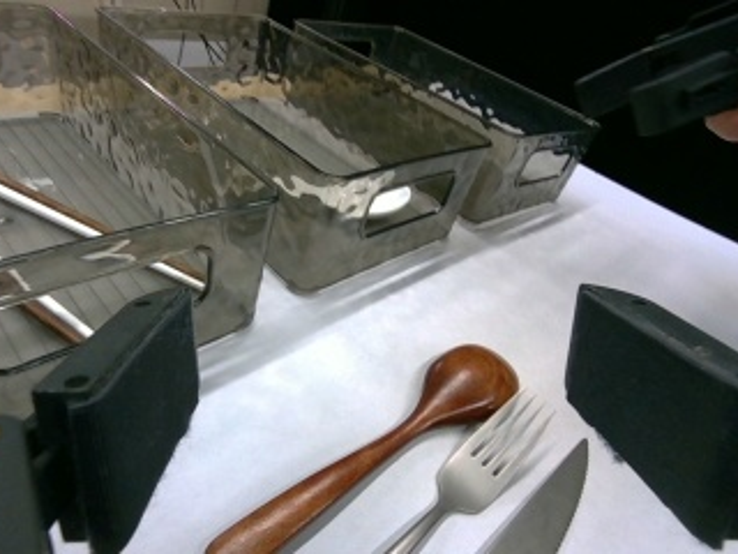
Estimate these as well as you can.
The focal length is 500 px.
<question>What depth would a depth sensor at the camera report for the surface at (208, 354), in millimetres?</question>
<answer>~230 mm.</answer>
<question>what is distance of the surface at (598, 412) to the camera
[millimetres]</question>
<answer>~92 mm.</answer>
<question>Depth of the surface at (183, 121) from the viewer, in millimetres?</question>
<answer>~242 mm.</answer>
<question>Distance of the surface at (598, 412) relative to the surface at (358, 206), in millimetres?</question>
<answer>~185 mm.</answer>
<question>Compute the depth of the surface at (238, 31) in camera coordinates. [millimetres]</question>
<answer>~447 mm.</answer>
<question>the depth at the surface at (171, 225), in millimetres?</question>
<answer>~172 mm.</answer>
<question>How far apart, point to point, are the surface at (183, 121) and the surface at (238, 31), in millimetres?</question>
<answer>~253 mm.</answer>
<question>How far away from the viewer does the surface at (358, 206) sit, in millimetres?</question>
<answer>~261 mm.</answer>
